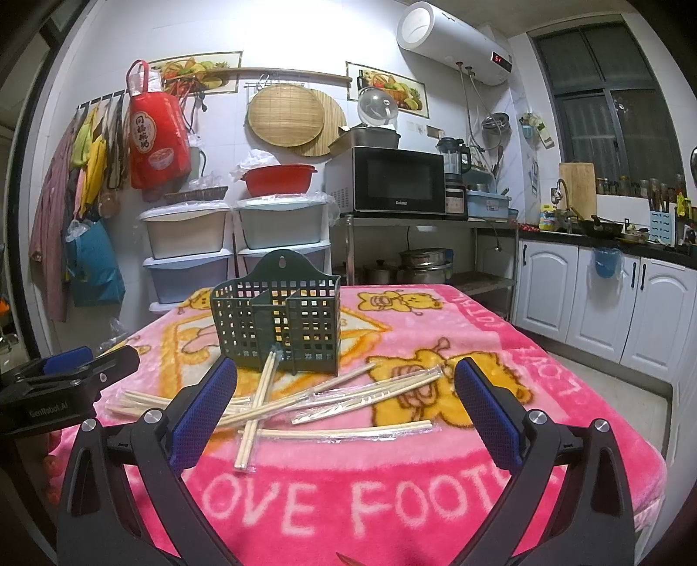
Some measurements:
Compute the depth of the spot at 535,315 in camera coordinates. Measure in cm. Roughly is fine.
137 cm
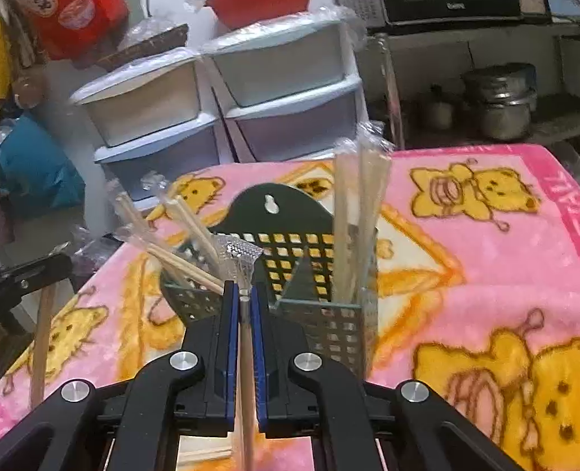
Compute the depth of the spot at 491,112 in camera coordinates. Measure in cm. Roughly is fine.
84 cm
